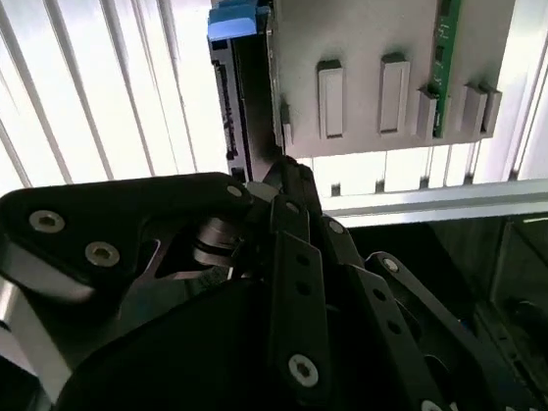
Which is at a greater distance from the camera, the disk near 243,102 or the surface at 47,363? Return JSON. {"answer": "disk near 243,102"}
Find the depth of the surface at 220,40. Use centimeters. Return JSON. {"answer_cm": 13.9}
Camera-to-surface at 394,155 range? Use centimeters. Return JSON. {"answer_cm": 33.5}
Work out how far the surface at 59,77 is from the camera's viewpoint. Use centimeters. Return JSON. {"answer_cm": 29.4}
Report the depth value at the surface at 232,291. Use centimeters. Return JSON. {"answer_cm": 8.5}
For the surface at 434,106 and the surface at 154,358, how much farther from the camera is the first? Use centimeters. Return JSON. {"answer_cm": 22.0}
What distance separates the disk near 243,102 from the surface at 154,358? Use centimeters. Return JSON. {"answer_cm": 11.1}
